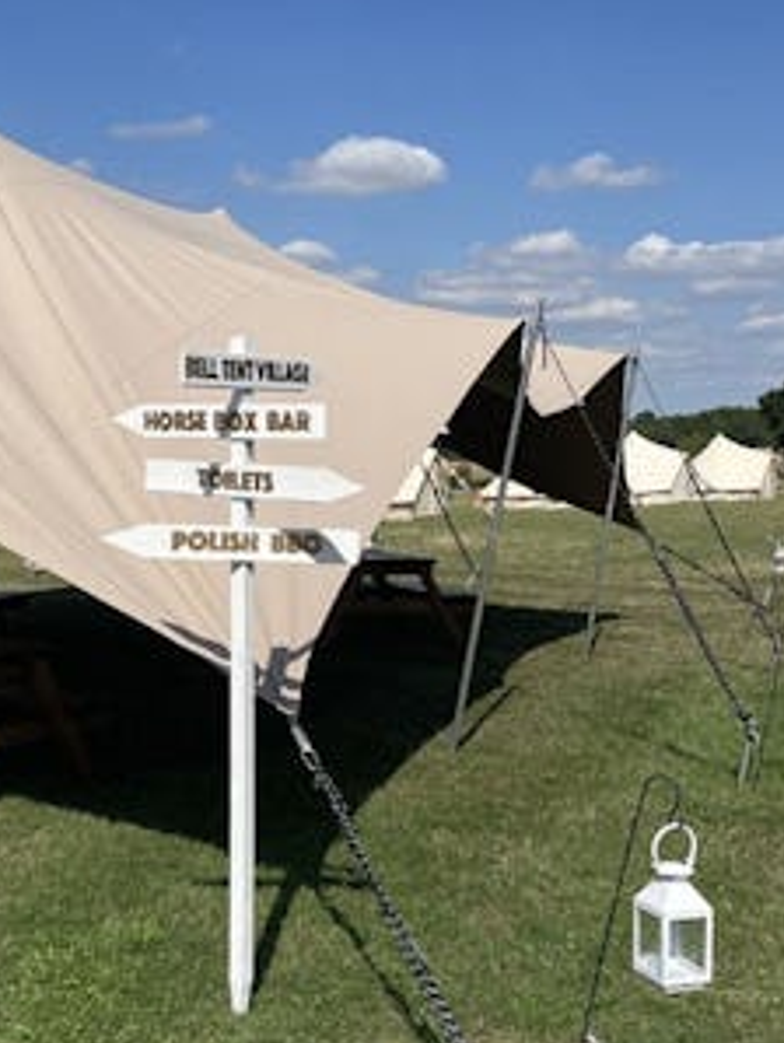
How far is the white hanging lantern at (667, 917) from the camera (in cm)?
326.4
